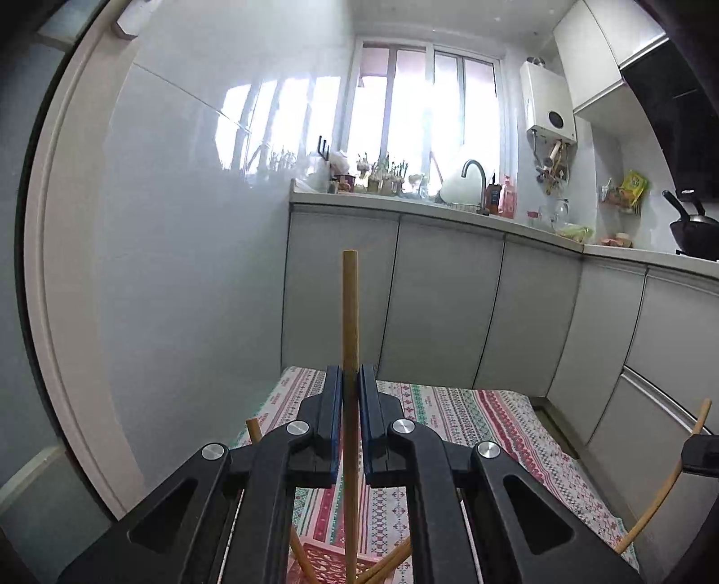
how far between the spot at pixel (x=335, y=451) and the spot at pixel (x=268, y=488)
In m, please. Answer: approx. 0.025 m
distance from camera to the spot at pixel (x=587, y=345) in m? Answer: approx. 0.779 m
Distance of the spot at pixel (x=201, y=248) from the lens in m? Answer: approx. 0.520 m
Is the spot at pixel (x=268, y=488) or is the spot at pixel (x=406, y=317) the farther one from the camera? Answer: the spot at pixel (x=406, y=317)
